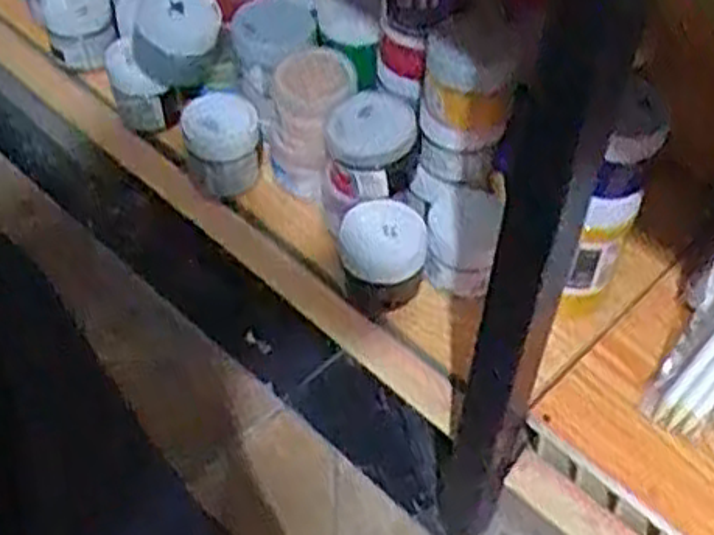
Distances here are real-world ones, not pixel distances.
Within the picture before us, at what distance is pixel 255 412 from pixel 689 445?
1.128 feet

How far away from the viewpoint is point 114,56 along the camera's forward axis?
2.461 ft

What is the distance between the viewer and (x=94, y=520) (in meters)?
0.39

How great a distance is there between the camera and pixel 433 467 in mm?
720

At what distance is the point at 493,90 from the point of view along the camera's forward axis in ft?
1.96

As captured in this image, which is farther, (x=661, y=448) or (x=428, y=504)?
(x=428, y=504)

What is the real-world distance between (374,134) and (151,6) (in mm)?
167

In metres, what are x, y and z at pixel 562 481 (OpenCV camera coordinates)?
(0.128, 0.134, 0.605)

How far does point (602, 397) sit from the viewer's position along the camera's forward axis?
27.11 inches

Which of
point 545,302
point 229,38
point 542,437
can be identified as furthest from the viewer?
point 229,38

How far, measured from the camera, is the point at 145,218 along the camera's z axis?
2.619 ft

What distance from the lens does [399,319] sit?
2.214 feet

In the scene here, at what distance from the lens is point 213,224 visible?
2.492 ft

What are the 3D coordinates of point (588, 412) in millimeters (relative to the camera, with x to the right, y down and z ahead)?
(160, 100, 667)

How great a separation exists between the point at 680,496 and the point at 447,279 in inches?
7.98

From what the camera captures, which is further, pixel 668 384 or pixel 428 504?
pixel 428 504

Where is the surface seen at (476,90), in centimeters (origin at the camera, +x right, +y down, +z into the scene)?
(7.4, -11.0, 60.2)

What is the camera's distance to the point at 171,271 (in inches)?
32.30

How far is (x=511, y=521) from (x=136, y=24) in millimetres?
433

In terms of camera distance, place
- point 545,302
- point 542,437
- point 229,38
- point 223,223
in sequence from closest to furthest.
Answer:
point 545,302
point 542,437
point 229,38
point 223,223

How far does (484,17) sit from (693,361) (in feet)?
0.83

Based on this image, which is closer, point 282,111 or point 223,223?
point 282,111

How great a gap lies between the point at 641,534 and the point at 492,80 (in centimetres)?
29.1
